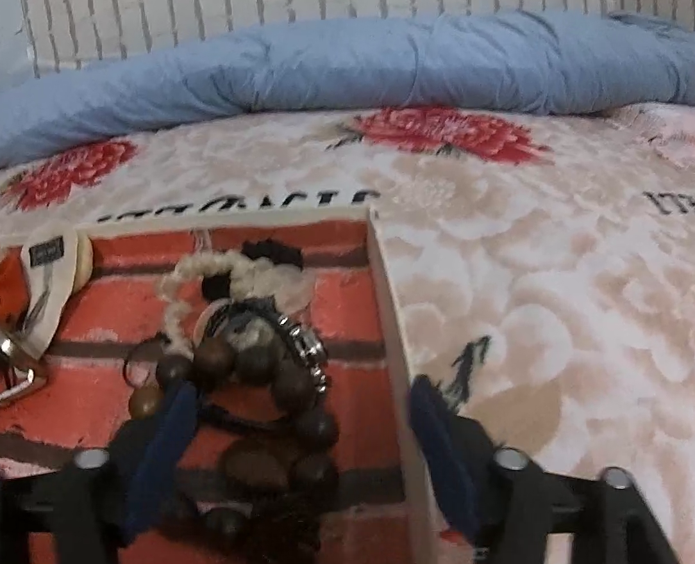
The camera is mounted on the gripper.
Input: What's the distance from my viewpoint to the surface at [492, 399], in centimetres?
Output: The depth is 18 centimetres.
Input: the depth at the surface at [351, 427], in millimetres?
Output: Looks like 164 millimetres.
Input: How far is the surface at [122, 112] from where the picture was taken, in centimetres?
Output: I'd say 57 centimetres.
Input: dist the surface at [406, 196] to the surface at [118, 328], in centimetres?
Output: 25 centimetres
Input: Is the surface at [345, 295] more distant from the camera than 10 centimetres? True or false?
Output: true
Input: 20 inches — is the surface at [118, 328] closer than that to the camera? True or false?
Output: true
